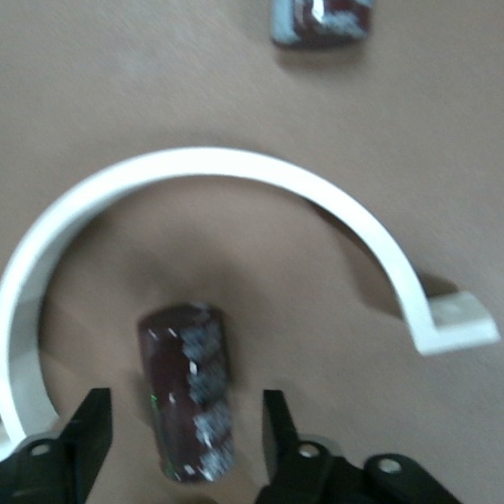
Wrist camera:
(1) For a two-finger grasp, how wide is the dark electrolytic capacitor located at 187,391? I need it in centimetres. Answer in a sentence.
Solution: The breadth of the dark electrolytic capacitor located at 187,391 is about 2.9 centimetres.
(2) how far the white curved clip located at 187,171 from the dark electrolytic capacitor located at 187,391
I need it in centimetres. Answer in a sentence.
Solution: The distance from the white curved clip located at 187,171 to the dark electrolytic capacitor located at 187,391 is 7.6 centimetres.
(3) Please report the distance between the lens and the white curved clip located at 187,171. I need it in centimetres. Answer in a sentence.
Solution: The camera is separated from the white curved clip located at 187,171 by 14.1 centimetres.
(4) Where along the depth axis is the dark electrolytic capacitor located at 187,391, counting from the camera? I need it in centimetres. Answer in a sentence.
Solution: The distance from the camera to the dark electrolytic capacitor located at 187,391 is 15.0 centimetres.
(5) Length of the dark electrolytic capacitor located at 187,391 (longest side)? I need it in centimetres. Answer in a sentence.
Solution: A ruler laid along the dark electrolytic capacitor located at 187,391 would read about 6.6 centimetres.
